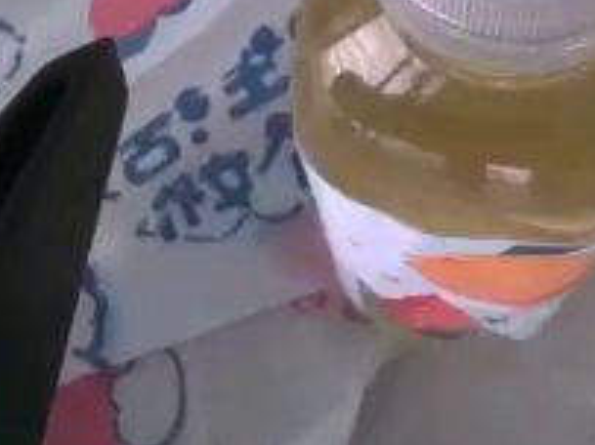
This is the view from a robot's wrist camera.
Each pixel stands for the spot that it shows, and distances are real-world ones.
* **measured distance the point at 150,42 to the point at 156,80:** 1.0 cm.
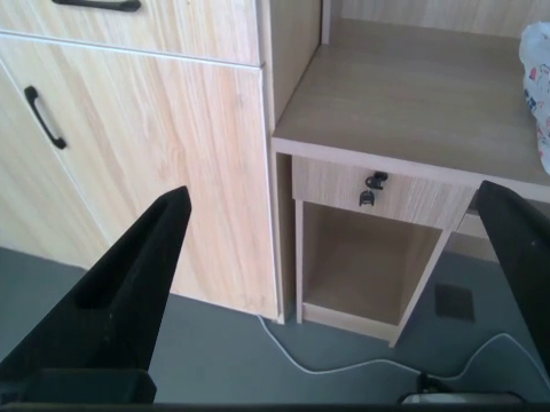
* **measured distance the floor at 217,355 to the point at 353,129:** 71.9 cm.
